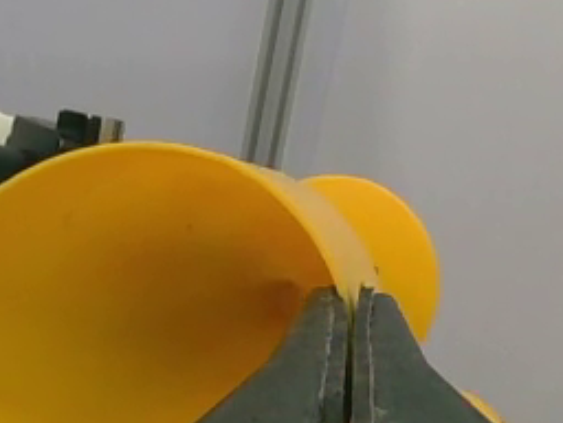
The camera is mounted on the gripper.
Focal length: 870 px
Prompt: Taking depth into account, what's the distance between the bowl at x=111, y=296 and the spot at x=372, y=161? Give it in meters.
Response: 0.615m

Prompt: Could you estimate how far the bowl at x=111, y=296 is from the camera? Give it in meters.
Response: 0.183m

Prompt: The spot at x=289, y=80 or the spot at x=491, y=14: which one is nearer the camera?
Response: the spot at x=491, y=14

Prompt: Is it the spot at x=504, y=60 or the spot at x=293, y=29 that's farther from the camera?
Response: the spot at x=293, y=29

Prompt: How far are the spot at x=293, y=29 and the spot at x=361, y=38 from each other? Give it in meters.
Response: 0.073m

Prompt: what's the real distance the spot at x=289, y=80 to the spot at x=491, y=14
Give it in meters.
Response: 0.224m

Prompt: Report the point-to-point distance between the spot at x=126, y=29 and the spot at x=504, y=60. Give it in meters.
Response: 0.311m

Prompt: What's the z-distance of the spot at x=126, y=29 from the camera? Give it in meters.
Response: 0.728m

